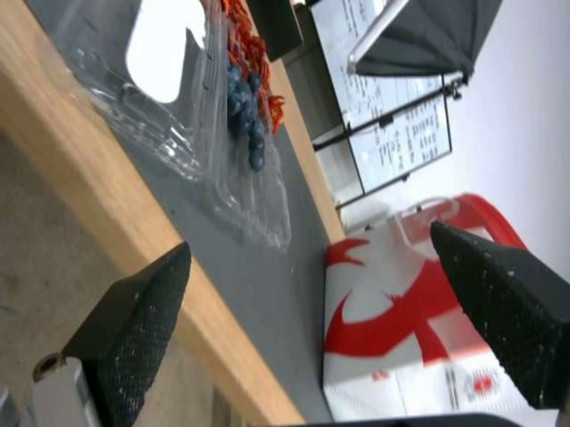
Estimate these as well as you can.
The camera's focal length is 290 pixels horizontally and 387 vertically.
From the surface at [513, 35] to the surface at [409, 372] it is 114 inches.
Of the surface at [409, 372] and the surface at [505, 99], the one nearer the lens is the surface at [409, 372].
From the viewpoint of this photo, the surface at [240, 90] is 13 inches away.
Of the surface at [420, 225] and the surface at [290, 332], the shallower in depth is the surface at [290, 332].
The distance from the camera to the surface at [66, 38] comes out to 6 inches.
From the lens, the surface at [513, 35] is about 92 inches away.
The distance of the surface at [505, 99] from the surface at [420, 225] is about 108 inches.
Going straight from the surface at [240, 90] to the surface at [290, 332] covers 9 inches.
